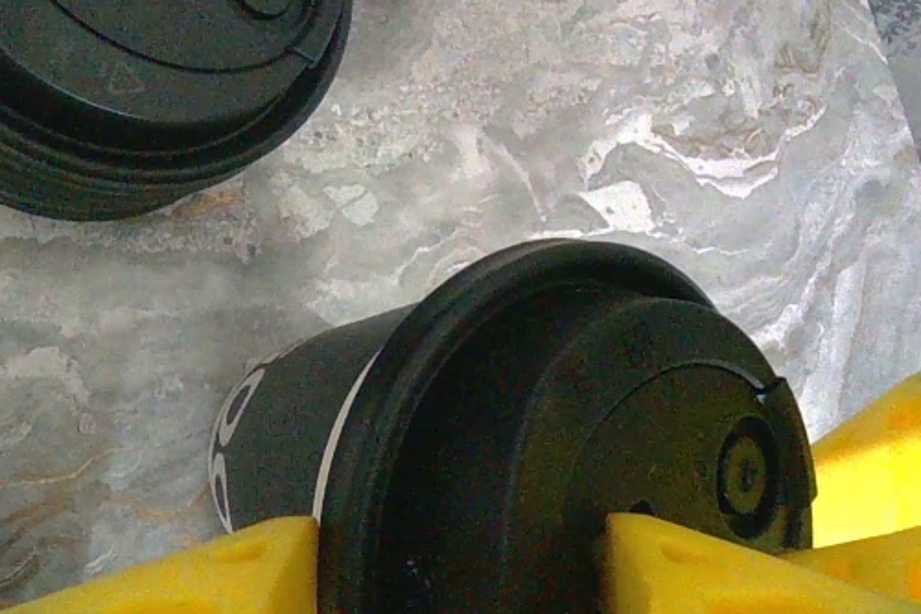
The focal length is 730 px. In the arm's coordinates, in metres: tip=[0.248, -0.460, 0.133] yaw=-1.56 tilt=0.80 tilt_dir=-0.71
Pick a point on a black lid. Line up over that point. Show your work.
Black lid: pixel (128, 10)
Going straight down, the gripper lands at: (459, 559)
Gap right in the image ≈ -0.037 m
Gap up in the image ≈ 0.084 m
Image right, in the arm's axes = (cos(yaw), sin(yaw)) = (cos(-1.56), sin(-1.56)) = (0.011, -1.000)
Image up, in the arm's axes = (-sin(yaw), cos(yaw)) = (1.000, 0.011)
Move = gap right · image right + gap up · image up = -0.037 · (0.011, -1.000) + 0.084 · (1.000, 0.011) = (0.084, 0.038) m
Goal = tip + move = (0.248, -0.460) + (0.084, 0.038) = (0.332, -0.422) m
Length of the move = √(0.084² + 0.038²) = 0.092 m
Lined up before moving (within 0.02 m)? 0.092 ≥ 0.02, so no
